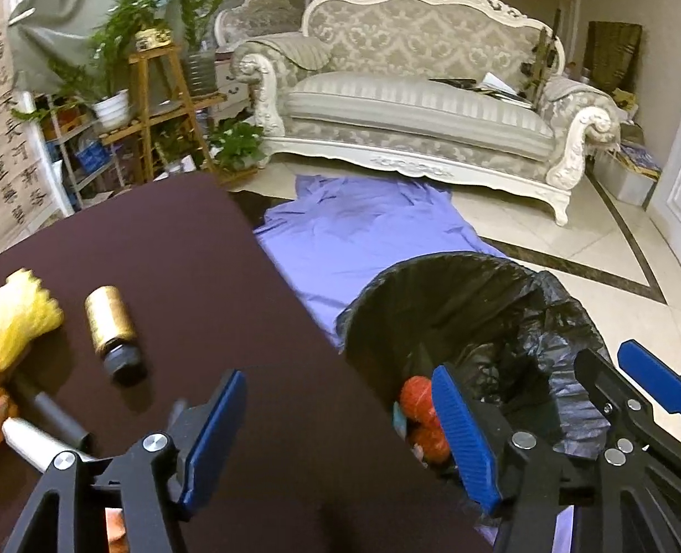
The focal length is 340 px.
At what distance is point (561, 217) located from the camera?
54.54 inches

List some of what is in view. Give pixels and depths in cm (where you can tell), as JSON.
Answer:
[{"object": "black cap", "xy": [125, 364], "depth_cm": 14.9}, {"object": "dark table", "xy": [200, 270], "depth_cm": 22.7}, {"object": "bin", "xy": [528, 304], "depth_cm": 33.2}, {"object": "yellow net", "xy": [10, 318]}]

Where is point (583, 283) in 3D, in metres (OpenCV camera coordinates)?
(0.992, 0.017, 1.127)

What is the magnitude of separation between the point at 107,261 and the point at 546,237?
1.593 m

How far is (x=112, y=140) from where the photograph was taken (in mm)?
995

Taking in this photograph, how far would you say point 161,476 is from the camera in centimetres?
6.0

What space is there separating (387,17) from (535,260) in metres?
1.583

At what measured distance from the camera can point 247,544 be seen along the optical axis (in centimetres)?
10.5

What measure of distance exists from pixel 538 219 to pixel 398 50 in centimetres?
122.5

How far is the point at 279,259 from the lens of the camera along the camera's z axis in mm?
1176

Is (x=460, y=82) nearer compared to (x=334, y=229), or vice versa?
(x=334, y=229)

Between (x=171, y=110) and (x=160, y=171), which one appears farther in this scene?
(x=160, y=171)

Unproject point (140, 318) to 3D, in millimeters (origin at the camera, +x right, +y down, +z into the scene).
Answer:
(-130, 26, 193)

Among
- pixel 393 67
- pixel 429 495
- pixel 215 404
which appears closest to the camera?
pixel 215 404

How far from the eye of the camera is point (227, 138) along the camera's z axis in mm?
1398

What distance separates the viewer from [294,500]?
0.402 feet

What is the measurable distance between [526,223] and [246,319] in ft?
5.086

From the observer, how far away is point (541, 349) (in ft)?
1.031
